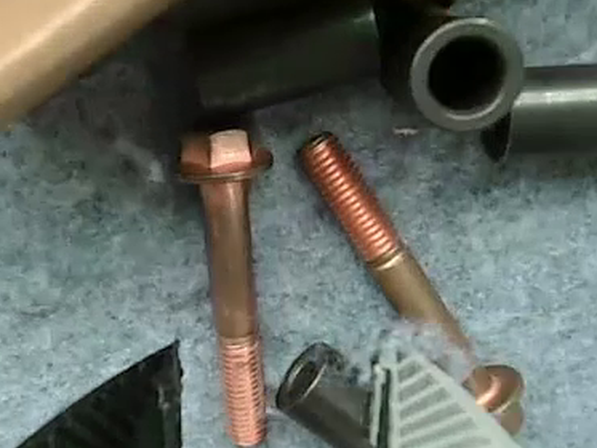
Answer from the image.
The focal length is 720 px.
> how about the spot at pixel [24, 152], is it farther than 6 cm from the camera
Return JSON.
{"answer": true}
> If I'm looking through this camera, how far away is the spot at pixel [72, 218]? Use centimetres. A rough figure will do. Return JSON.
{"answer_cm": 15}
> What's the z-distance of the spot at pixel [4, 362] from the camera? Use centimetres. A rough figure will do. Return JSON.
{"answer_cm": 16}
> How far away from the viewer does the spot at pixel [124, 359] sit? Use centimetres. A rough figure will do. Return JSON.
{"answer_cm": 16}
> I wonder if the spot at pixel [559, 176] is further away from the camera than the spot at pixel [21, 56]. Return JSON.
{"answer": true}
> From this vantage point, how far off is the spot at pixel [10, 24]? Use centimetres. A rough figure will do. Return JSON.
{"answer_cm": 10}
